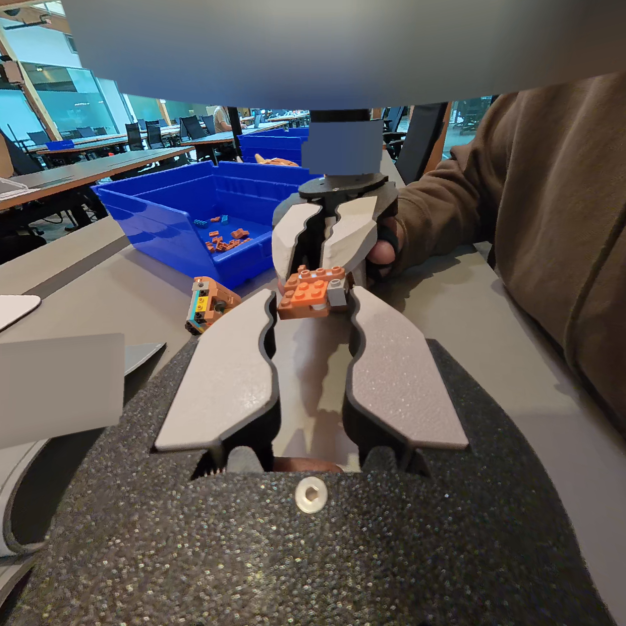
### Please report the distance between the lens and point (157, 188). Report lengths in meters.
0.474 m

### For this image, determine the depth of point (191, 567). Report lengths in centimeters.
4.2 cm

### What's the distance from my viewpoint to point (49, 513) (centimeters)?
15.8 cm

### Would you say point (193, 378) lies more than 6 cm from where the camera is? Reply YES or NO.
YES

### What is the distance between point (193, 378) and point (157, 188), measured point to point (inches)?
20.4 in

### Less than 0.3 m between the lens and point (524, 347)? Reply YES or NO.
YES

